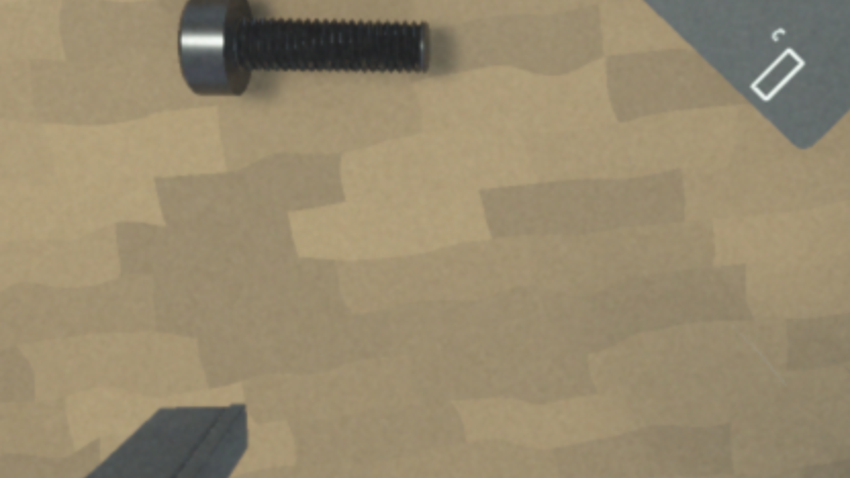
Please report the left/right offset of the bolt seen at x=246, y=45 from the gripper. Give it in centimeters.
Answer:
Something like 7.1 cm to the left.
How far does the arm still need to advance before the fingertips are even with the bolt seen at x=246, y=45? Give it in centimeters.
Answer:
Looks like 12.5 cm.
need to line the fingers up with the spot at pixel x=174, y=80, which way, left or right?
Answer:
Left, I think.
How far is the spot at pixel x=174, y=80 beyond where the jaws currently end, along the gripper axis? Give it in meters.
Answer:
0.140 m forward.
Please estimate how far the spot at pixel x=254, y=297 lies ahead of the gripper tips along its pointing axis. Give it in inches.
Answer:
5.6 in forward.
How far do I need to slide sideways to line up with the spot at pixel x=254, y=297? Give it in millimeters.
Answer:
Roughly 77 mm to the left for the spot at pixel x=254, y=297.
